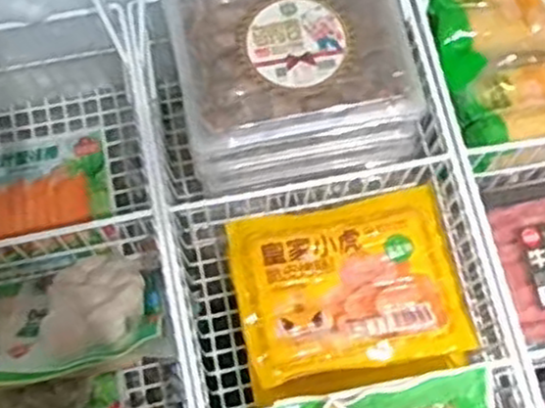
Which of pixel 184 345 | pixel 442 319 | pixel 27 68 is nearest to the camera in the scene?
pixel 184 345

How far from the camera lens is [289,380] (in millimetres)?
709

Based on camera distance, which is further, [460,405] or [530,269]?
[530,269]

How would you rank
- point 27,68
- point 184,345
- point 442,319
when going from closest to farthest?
1. point 184,345
2. point 442,319
3. point 27,68

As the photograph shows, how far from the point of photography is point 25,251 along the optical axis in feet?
2.490

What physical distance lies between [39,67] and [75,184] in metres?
0.133

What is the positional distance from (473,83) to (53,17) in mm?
415

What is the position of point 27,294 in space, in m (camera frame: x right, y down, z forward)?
(-0.248, 0.091, 0.793)

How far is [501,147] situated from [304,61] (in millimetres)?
202

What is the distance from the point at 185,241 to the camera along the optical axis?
83.4 cm

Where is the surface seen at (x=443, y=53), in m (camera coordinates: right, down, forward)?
(0.169, -0.149, 0.767)

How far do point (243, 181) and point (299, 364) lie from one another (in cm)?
18.8

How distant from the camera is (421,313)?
74.7 centimetres

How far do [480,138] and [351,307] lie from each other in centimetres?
20.9

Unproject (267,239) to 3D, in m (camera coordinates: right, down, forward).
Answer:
(-0.005, 0.034, 0.761)

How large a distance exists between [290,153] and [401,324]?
0.194m

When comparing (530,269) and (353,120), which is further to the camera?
(530,269)

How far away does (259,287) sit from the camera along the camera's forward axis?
750 mm

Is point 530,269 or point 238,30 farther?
point 530,269

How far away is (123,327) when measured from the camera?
67.7 cm

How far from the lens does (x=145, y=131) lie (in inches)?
28.68

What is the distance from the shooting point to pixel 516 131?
0.760 meters

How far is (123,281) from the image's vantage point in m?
0.738
